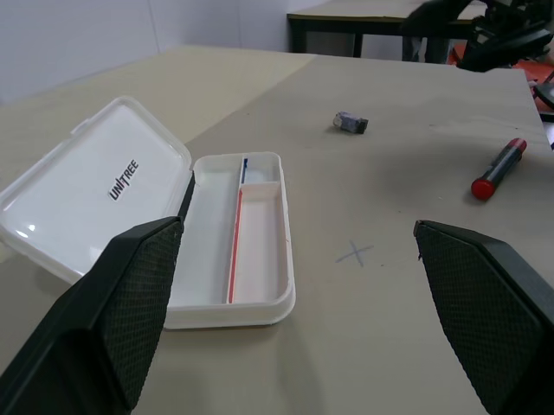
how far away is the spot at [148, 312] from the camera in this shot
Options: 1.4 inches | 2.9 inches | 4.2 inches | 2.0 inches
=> 2.9 inches
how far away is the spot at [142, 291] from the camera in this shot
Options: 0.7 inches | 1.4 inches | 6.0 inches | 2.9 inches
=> 2.9 inches
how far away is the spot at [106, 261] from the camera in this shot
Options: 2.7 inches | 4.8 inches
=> 2.7 inches
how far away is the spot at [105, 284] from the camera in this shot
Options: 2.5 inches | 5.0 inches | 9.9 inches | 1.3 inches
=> 2.5 inches
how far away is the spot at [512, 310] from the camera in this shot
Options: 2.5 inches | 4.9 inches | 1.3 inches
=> 2.5 inches
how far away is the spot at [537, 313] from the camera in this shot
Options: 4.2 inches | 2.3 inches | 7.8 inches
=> 2.3 inches
